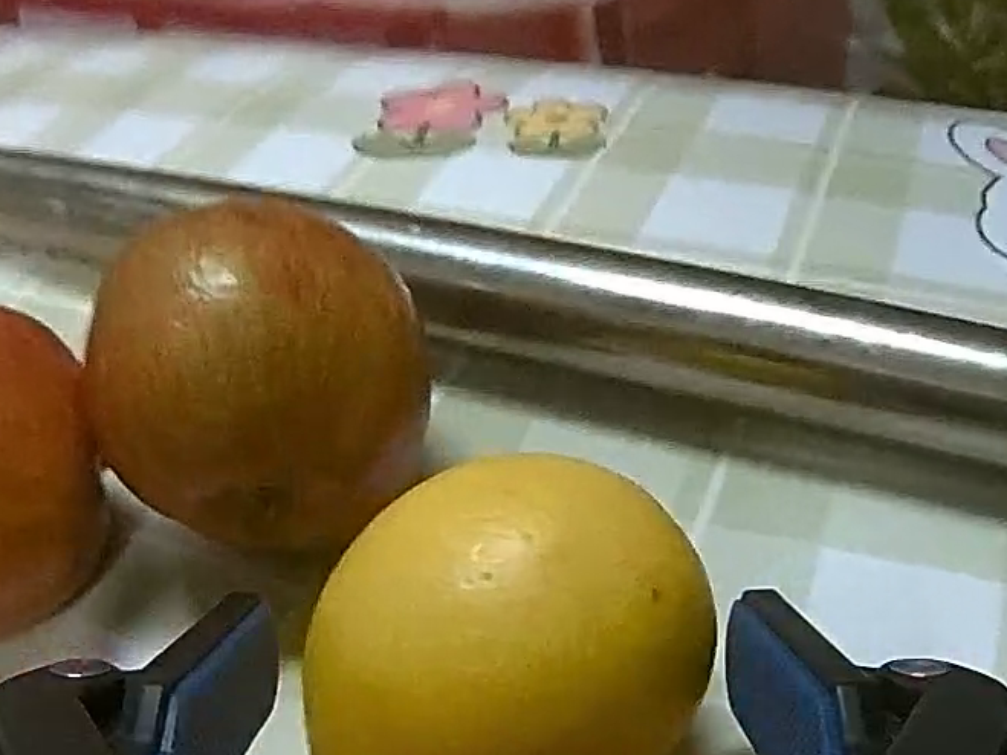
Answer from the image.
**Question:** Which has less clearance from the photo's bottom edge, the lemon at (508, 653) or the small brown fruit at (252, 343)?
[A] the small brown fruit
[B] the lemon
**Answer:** [B]

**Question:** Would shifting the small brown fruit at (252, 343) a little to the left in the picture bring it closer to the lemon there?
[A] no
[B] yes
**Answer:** [A]

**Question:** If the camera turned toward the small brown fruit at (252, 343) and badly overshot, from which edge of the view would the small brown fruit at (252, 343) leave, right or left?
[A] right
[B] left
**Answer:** [A]

